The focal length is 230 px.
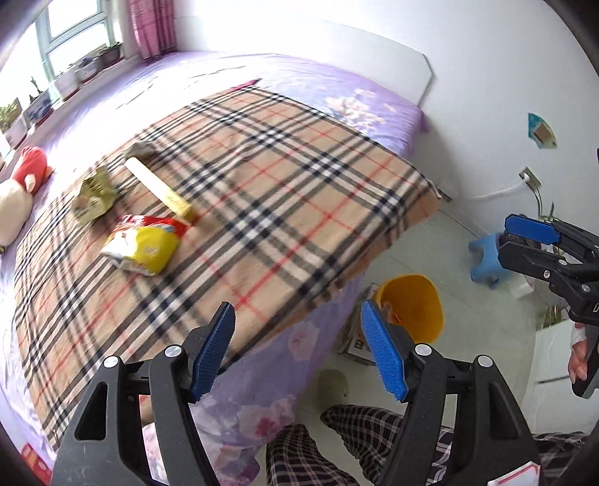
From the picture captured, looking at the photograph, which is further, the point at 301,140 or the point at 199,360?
the point at 301,140

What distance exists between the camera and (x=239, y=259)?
0.576ft

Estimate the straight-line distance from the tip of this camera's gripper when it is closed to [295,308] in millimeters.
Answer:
32

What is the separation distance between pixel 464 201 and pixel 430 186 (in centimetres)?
121.5

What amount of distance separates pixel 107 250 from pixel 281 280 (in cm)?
16.4

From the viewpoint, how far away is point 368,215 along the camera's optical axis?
200 millimetres

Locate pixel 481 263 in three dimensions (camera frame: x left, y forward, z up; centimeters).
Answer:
(-103.5, 99.3, -9.5)

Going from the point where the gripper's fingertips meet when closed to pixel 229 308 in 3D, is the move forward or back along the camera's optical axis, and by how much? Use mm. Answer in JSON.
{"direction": "back", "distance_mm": 24}

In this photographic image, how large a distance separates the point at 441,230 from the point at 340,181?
124.0 cm

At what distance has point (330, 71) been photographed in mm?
892

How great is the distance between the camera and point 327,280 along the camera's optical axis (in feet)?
0.564

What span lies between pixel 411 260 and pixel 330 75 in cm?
100.1

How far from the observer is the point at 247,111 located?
297 mm

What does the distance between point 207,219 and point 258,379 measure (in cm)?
29.2

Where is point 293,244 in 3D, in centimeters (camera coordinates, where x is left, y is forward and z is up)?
(0.4, 18.4, 0.1)

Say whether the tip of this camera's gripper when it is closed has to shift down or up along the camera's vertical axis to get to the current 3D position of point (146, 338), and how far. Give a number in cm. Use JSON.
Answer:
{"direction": "down", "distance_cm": 3.7}

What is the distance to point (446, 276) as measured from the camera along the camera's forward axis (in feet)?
3.385

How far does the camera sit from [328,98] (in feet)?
2.611

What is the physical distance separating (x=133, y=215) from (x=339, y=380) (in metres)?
0.830

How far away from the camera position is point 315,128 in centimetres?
27.1

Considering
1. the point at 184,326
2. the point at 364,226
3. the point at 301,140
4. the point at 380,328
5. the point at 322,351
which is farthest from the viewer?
the point at 322,351

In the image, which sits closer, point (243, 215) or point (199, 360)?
point (199, 360)

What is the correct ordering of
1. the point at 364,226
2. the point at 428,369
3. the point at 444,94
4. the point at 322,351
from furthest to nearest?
the point at 444,94 > the point at 322,351 > the point at 364,226 > the point at 428,369

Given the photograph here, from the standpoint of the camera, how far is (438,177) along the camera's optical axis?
110.5 cm

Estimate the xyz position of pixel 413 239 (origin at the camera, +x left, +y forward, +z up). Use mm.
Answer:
(-606, 1109, 38)

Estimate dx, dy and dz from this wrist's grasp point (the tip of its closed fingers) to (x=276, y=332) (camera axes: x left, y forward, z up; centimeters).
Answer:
(1.5, 2.7, -2.7)

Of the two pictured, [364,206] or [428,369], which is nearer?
[428,369]
